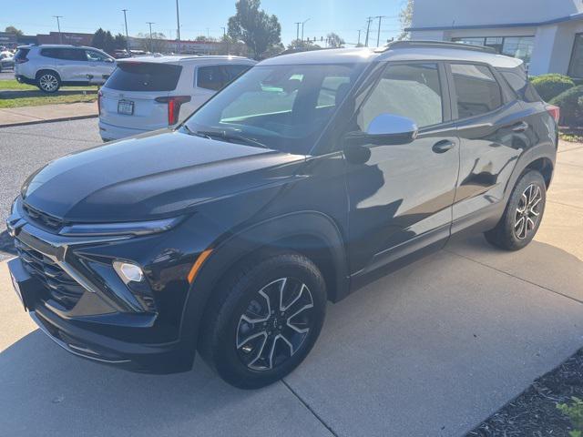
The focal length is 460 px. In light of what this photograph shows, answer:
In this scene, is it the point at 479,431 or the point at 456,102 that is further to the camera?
the point at 456,102

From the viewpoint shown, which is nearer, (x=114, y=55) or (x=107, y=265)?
(x=107, y=265)

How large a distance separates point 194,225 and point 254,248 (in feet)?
1.12

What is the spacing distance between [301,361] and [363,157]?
1285 mm

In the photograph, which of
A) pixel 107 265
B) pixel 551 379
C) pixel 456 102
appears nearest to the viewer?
pixel 107 265

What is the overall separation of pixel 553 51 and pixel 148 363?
2237 cm

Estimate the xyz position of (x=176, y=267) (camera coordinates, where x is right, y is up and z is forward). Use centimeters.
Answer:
(-52, -22, 208)

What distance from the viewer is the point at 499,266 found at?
4148 millimetres

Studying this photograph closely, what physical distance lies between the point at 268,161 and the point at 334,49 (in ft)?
4.92

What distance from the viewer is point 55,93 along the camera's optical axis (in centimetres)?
1808

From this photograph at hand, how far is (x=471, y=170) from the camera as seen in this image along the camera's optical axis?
356 cm

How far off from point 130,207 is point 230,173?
20.8 inches

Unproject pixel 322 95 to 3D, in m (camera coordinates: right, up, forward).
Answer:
(0.20, 0.81, 3.03)

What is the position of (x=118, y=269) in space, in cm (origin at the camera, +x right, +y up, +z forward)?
(-77, -23, 206)

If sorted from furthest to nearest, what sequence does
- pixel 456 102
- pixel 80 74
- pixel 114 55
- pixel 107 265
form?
pixel 114 55 > pixel 80 74 > pixel 456 102 > pixel 107 265

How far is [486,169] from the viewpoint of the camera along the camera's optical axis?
3.71 meters

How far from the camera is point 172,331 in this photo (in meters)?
2.15

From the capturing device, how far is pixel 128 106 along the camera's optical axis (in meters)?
6.12

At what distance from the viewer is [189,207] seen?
2158 mm

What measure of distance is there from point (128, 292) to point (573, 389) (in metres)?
2.44

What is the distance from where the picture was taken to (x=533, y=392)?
2.58 metres

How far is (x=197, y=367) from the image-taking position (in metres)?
2.85

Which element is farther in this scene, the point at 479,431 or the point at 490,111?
the point at 490,111
